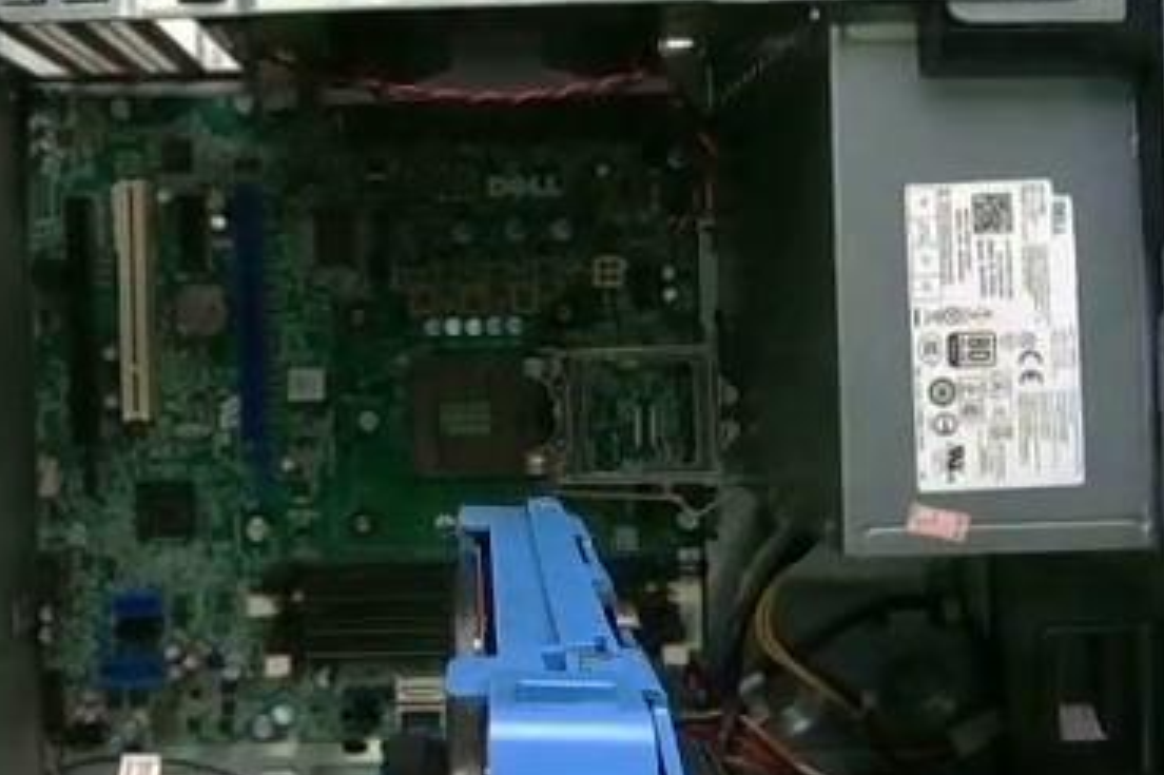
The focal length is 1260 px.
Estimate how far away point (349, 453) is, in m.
0.456
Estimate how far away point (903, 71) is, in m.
0.314
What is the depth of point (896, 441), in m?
0.314
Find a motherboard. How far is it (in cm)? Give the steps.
Location: (333, 324)
Edge pixels: (38, 421), (727, 409)
Size in the image = sqrt((727 - 38)^2 + (421 - 409)^2) = 689 px
Physical size ≈ 24.7 cm
Distance from the camera = focal length * physical size / size in the image = 1260 * 24.7 / 689 = 45.2 cm
